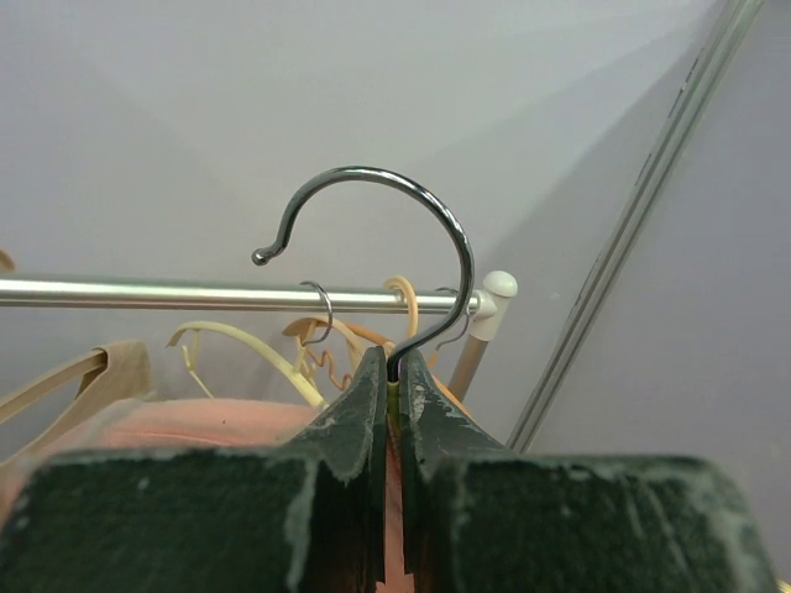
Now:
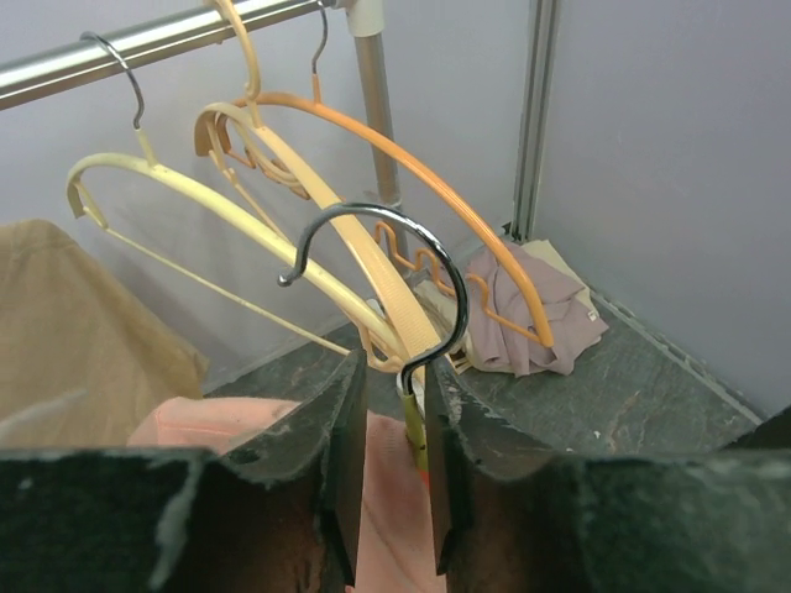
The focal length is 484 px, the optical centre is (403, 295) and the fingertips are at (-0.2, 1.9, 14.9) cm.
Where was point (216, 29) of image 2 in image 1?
[396, 307]
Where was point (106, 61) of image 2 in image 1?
[317, 304]
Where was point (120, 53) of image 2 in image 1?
[330, 302]
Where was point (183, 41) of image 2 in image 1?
[372, 308]
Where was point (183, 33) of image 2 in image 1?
[374, 303]
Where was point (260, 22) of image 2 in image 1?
[424, 311]
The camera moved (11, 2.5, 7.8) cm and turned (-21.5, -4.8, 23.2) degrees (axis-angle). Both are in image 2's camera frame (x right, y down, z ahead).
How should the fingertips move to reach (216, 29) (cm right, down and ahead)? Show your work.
Match in image 1: (396, 307)
Lens distortion: small
With the camera's turn undone = (396, 307) rotated by (21.5, 4.8, -23.2) degrees = (404, 117)
Parallax in x = 404 - 216 = 188 px
Pixels from centre = 404 - 403 = 1 px
Depth = (focal length · move right - pixels from centre · move ahead) / parallax = (484 · 11 - 1 · 7.8) / 188 = (5324 - 7.8) / 188 = 5316.2 / 188 = 28.3 cm
Right of the camera ≈ -11.0 cm
Down from the camera ≈ -15.9 cm
Offset = (right, down, depth) - fingertips = (-11.0, -15.9, 28.3) - (-0.2, 1.9, 14.9) = (-10.8, -17.8, 13.4) cm
Between the fingers? no
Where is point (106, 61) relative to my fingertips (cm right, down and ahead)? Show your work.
Match in image 1: (317, 304)
Lens distortion: small
With the camera's turn undone = (317, 304) rotated by (21.5, 4.8, -23.2) degrees = (328, 148)
Parallax in x = 328 - 106 = 222 px
Pixels from centre = 328 - 403 = -75 px
Depth = (focal length · move right - pixels from centre · move ahead) / parallax = (484 · 11 - (-75) · 7.8) / 222 = (5324 - (-585)) / 222 = 5909 / 222 = 26.6 cm
Right of the camera ≈ -16.5 cm
Down from the camera ≈ -13.1 cm
Offset = (right, down, depth) - fingertips = (-16.5, -13.1, 26.6) - (-0.2, 1.9, 14.9) = (-16.3, -15.0, 11.7) cm
Between the fingers? no
